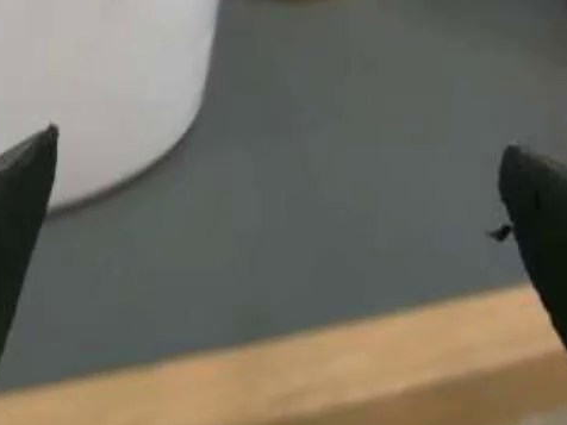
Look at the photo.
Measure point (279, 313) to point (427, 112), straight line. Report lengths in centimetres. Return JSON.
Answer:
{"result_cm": 15}
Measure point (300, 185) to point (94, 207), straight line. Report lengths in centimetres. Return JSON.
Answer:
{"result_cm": 8}
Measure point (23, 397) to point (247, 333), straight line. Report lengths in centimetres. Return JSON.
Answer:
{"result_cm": 7}
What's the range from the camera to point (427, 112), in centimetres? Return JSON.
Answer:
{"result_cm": 30}
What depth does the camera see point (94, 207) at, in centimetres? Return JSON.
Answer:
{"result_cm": 22}
